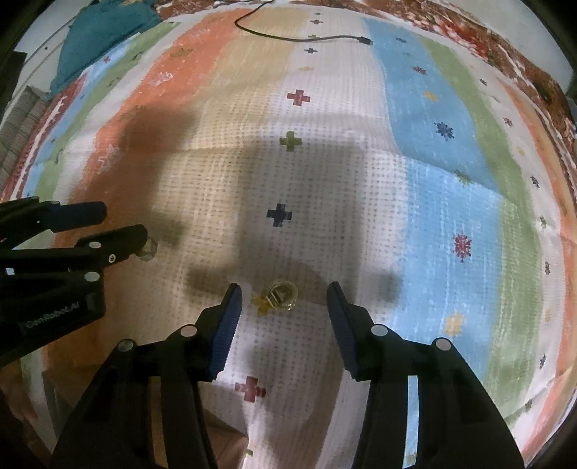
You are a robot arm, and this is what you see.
<question>Depth-wise, the spot at column 129, row 216 or the spot at column 217, row 97: which comes first?</question>
<answer>the spot at column 129, row 216</answer>
<question>Depth-wise, the spot at column 115, row 167 or the spot at column 329, row 404: which comes first?</question>
<answer>the spot at column 329, row 404</answer>
<question>So how far away from us is the spot at column 408, row 327 in this picture (centimeters)?</question>
<answer>11.6 cm</answer>
<question>What distance separates the spot at column 329, row 404 from the spot at column 217, row 97 (centimeters)?</question>
<answer>26.1 cm</answer>
<question>Let me know the depth of the spot at column 475, row 281. [centimeters]</question>
<answer>12.0 cm</answer>
<question>Checking: how far is the spot at column 118, row 319 from my camera right now (centimeters)?</question>
<answer>12.2 cm</answer>
<question>Not the pixel distance, the real one: how far is the spot at column 118, row 319 from the spot at column 115, row 167 (centimeters)?</question>
<answer>14.1 cm</answer>
